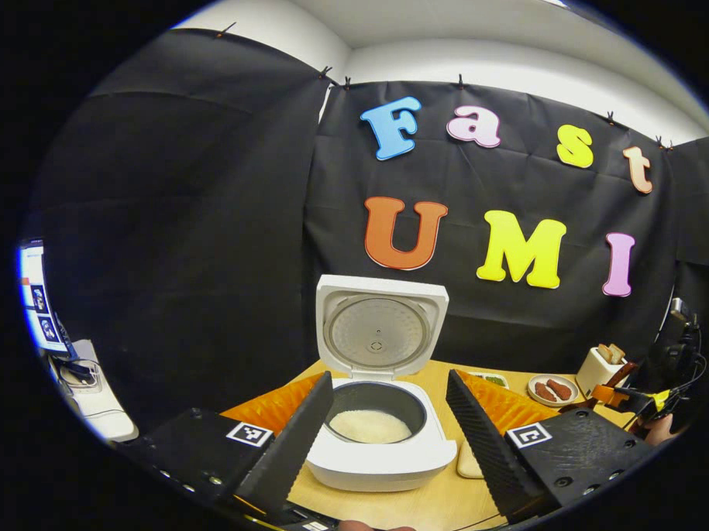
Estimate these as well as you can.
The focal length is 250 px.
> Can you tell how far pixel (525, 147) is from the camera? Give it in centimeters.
66.8 cm
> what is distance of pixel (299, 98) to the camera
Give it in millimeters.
791 mm
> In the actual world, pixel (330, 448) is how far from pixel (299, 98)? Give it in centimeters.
120.9 cm
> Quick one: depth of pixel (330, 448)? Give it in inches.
9.7 in
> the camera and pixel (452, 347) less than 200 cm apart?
yes
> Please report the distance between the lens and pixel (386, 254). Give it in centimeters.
89.7 cm
